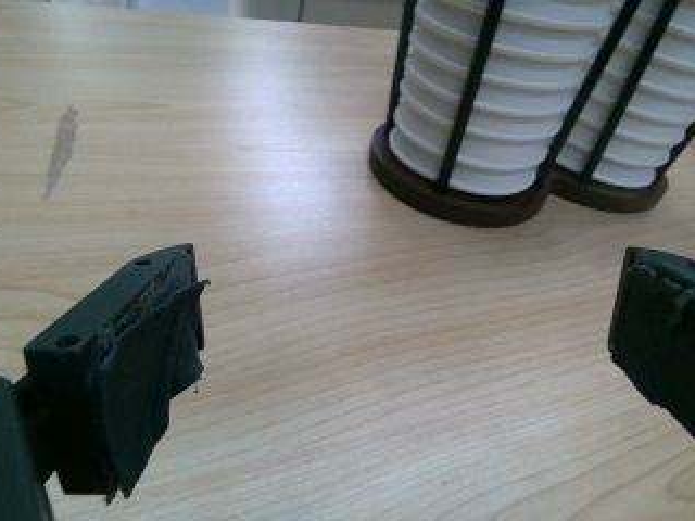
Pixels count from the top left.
Is the cup stacks seen at [504, 107] nearer to the camera than the point at [693, 489], or the other way round?
the point at [693, 489]
What depth does the camera see the point at [405, 352] at? No need to be exact.
approximately 18 cm
I'm trying to figure out if the point at [133, 135] or the point at [485, 396] is closer to the camera. Which?
the point at [485, 396]
Which object lies further away from the lens, the point at [468, 244] or the point at [329, 474]?
the point at [468, 244]
In this picture, how far from the camera is the point at [59, 209]? No need to be exact.
approximately 21 cm
Taking depth into account, what's the distance between the cup stacks seen at [504, 107] and the point at [133, 135]? No need to be exact.
approximately 20 cm
